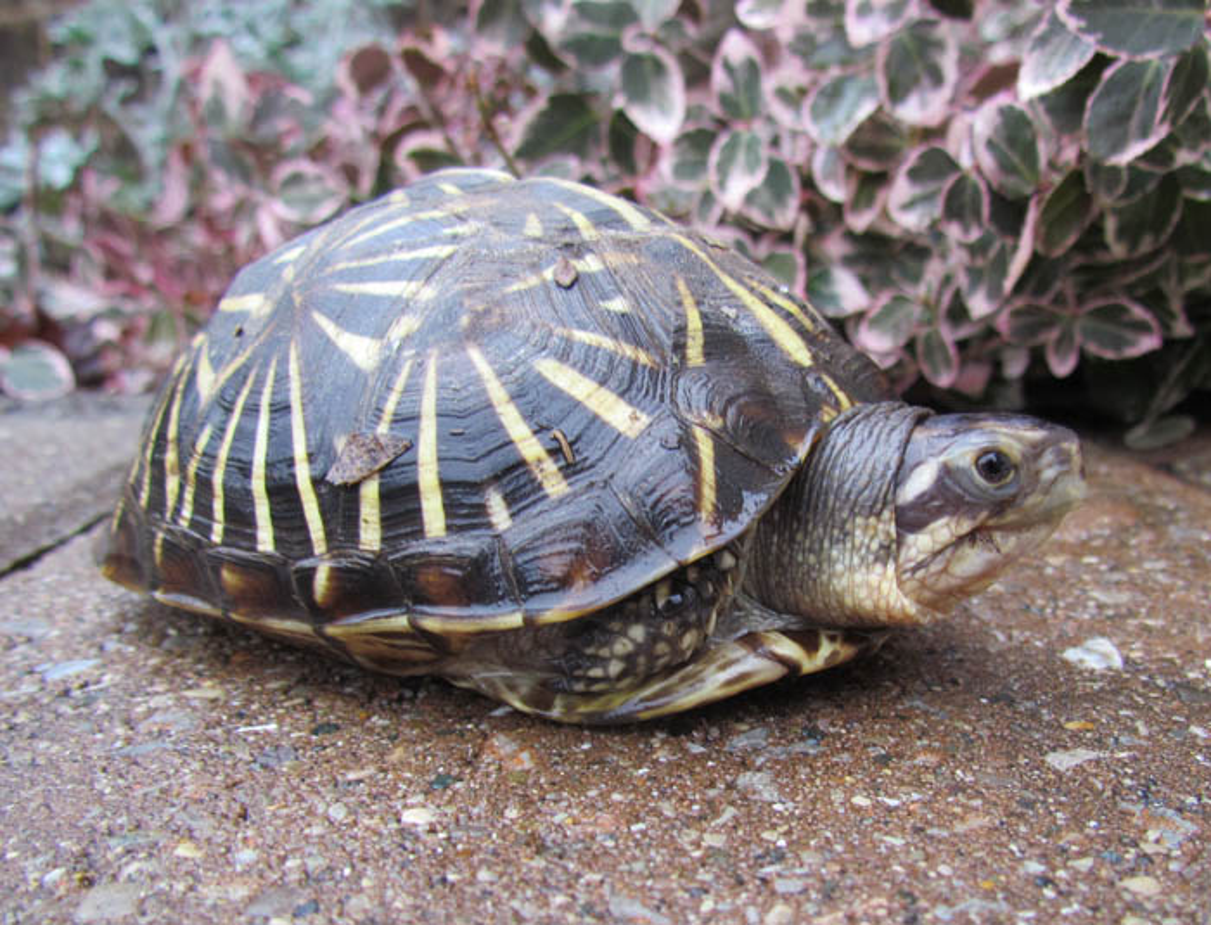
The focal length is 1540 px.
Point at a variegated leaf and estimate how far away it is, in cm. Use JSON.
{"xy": [919, 73], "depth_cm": 33.9}
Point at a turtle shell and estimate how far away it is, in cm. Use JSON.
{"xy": [471, 419], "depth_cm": 25.0}
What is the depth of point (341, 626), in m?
0.254
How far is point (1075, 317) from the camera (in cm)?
36.0
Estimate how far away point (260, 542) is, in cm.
26.3
